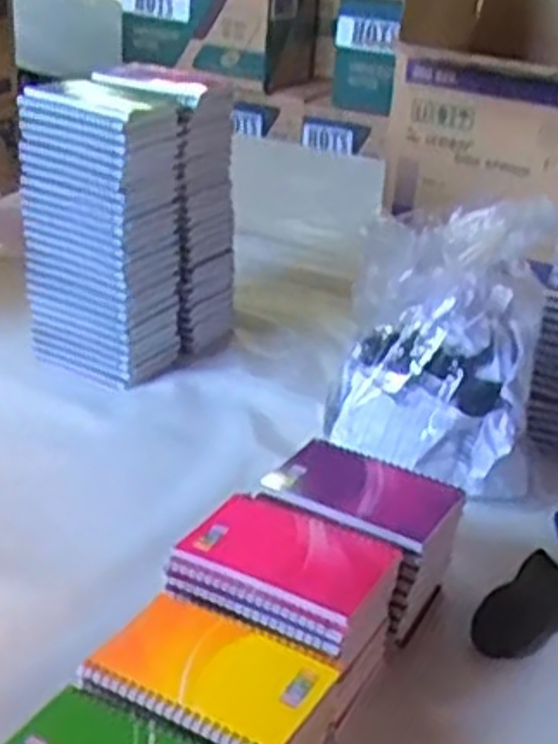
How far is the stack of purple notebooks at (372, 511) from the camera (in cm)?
76.1
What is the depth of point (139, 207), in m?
1.004
